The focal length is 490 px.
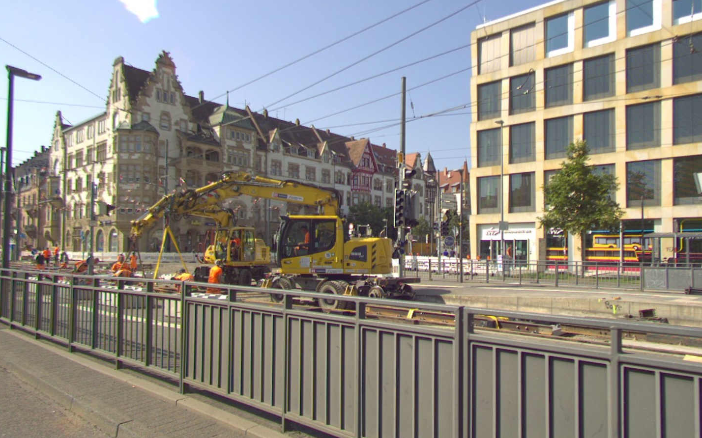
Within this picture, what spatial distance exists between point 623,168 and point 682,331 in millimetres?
25182

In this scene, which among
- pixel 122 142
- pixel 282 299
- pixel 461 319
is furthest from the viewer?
pixel 122 142

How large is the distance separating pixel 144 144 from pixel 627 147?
2028 inches

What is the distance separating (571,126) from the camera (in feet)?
113

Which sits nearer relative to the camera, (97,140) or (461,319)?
(461,319)

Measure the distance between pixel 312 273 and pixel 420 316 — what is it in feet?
14.1

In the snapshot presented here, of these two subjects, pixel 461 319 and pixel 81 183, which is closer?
pixel 461 319

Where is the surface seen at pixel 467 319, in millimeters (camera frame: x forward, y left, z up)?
(11636, -2820, -2362)

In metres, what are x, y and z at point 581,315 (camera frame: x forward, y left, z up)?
(12.09, -5.87, -2.39)

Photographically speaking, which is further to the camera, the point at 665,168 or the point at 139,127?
the point at 139,127

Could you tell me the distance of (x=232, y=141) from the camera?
6795 centimetres

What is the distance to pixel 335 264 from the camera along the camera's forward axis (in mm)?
15620

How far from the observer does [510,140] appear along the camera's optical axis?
37.8 meters

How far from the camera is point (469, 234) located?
4663 cm

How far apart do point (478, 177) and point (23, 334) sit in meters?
35.1

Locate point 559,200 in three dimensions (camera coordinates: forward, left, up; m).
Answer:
(26.62, -11.57, 1.02)

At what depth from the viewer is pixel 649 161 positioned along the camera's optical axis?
30910 millimetres

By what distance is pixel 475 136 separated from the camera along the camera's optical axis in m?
39.6

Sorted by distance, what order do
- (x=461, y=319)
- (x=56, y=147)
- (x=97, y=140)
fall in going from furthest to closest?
(x=56, y=147)
(x=97, y=140)
(x=461, y=319)

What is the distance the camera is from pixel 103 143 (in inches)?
2561

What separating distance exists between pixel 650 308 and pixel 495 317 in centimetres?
355

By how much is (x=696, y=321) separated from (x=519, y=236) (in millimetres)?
26889

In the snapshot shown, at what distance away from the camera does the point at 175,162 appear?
63.5 m
